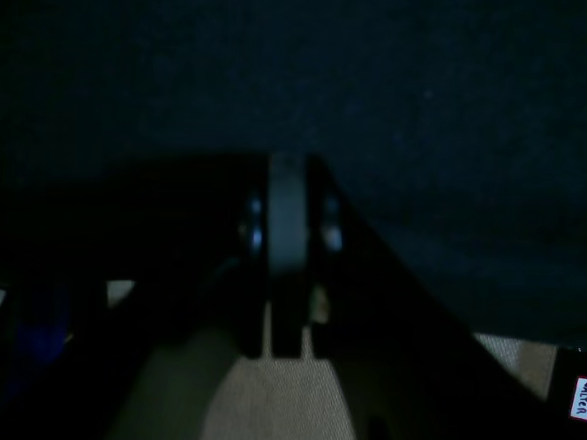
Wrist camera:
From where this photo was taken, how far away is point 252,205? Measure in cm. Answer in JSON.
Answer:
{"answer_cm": 9.2}
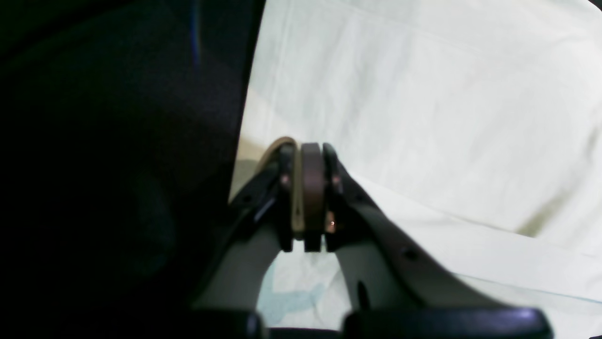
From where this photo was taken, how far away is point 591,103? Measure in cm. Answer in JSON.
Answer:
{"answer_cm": 23.4}
